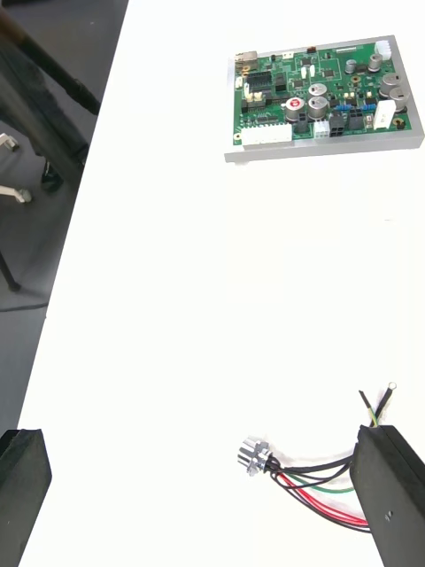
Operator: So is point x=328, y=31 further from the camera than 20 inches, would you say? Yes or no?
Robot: Yes.
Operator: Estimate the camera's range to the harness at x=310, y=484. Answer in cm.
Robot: 35.3 centimetres.
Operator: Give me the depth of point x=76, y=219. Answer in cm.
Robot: 56.7 centimetres.
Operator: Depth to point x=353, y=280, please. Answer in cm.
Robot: 44.5 centimetres.
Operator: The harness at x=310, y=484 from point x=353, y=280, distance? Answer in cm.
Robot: 24.3 centimetres.
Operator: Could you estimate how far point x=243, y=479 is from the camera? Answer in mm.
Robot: 368 millimetres.
